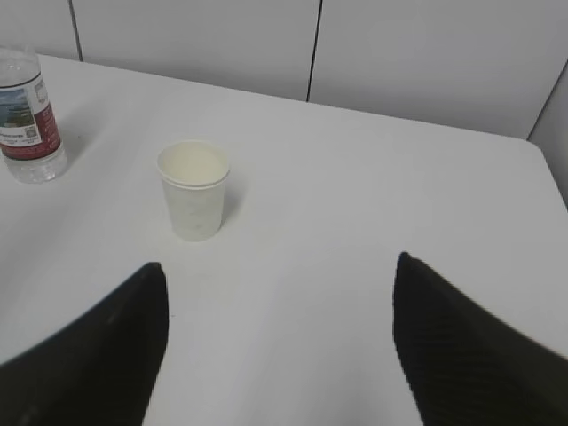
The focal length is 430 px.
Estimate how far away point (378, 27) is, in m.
0.69
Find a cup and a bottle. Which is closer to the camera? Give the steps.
Cup: pixel (193, 190), depth ~ 41.3 cm
Bottle: pixel (27, 120), depth ~ 46.4 cm
Comparison: 41.3 < 46.4
Closer to the camera: cup
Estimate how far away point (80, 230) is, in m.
0.47
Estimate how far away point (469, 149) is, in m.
0.66
